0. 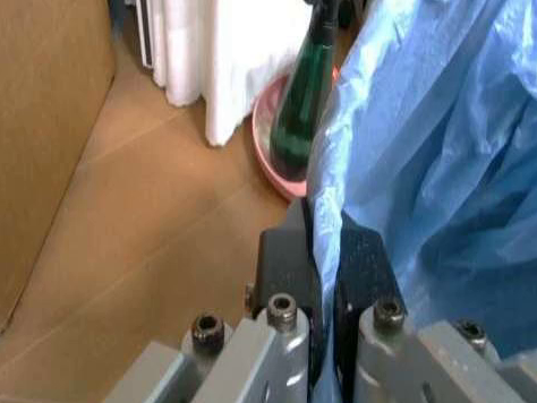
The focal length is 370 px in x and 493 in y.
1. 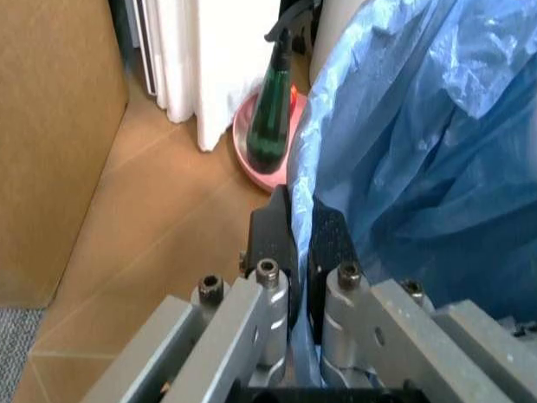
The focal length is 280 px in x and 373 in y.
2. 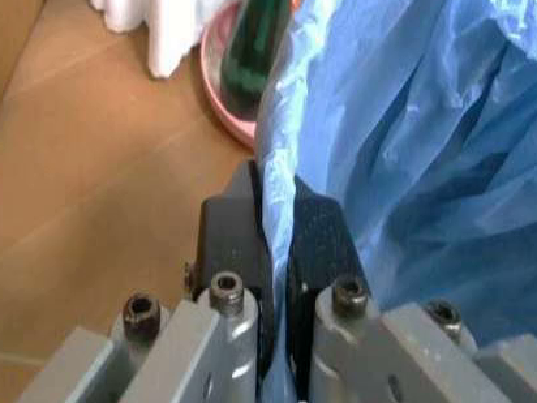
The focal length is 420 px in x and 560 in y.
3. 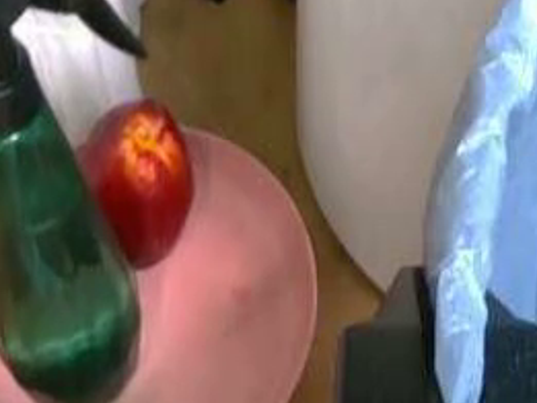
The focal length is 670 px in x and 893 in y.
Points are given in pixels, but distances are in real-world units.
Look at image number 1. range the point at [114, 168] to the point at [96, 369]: 0.25 m.
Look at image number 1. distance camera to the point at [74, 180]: 0.41 m.
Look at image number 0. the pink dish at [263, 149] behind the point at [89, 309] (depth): 0.11 m.
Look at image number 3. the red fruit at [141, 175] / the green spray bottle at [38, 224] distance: 0.09 m.
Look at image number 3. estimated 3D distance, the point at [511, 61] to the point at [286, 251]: 0.34 m.
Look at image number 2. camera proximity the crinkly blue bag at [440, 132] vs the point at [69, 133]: The crinkly blue bag at [440, 132].
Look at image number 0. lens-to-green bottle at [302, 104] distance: 0.45 m.
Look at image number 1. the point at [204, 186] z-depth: 0.50 m.
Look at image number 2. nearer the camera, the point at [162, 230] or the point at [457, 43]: The point at [457, 43].
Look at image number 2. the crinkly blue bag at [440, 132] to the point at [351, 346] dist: 0.16 m.
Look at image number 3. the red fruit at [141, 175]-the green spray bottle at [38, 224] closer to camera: The green spray bottle.
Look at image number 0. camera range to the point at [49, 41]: 0.39 m.
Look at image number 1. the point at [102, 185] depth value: 0.48 m.
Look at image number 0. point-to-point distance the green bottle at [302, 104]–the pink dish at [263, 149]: 0.09 m.
